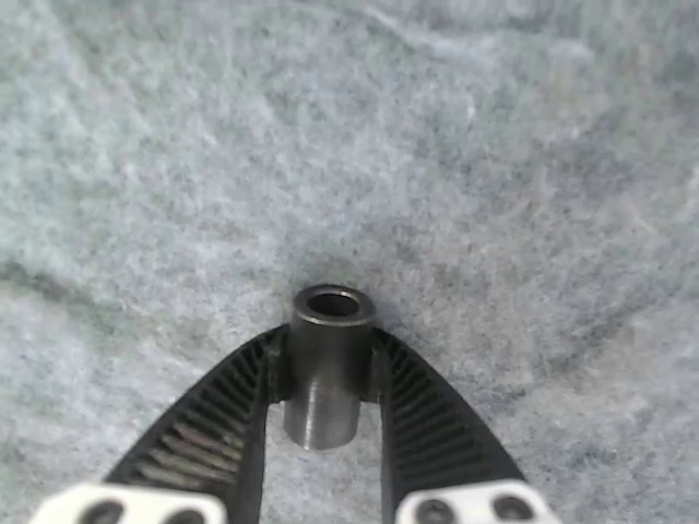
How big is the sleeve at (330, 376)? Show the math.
Actual size ~ 3.7 cm
Edges: (330, 285), (330, 448)
Size in pixels = 448 - 285 = 163 px
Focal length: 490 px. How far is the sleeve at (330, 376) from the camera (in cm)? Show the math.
Depth = focal length * actual size / size in pixels = 490 * 3.7 / 163 = 11.1 cm
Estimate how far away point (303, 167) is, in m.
0.103
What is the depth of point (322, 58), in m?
0.095
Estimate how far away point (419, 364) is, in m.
0.106
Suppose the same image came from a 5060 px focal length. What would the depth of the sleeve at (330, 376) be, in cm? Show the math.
Depth = focal length * actual size / size in pixels = 5060 * 3.7 / 163 = 114.9 cm
